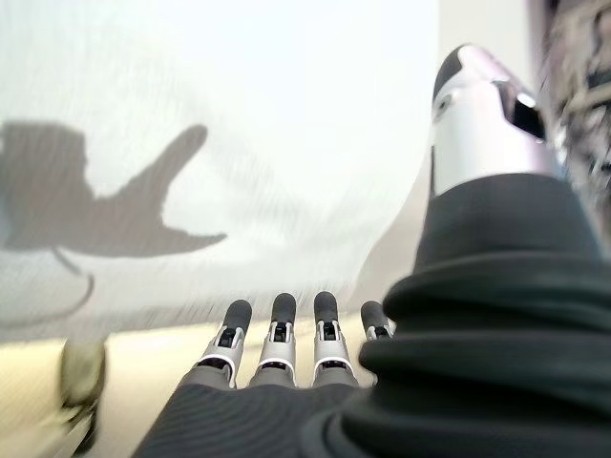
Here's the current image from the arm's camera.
[INFO] camera-to-spot at [463, 35] distance: 257 millimeters.
[INFO] the spot at [185, 347] ↔ the spot at [463, 35] distance: 605 millimeters.
[INFO] the spot at [185, 347] camera depth: 546 millimeters.
[INFO] the spot at [95, 431] camera depth: 463 millimeters.
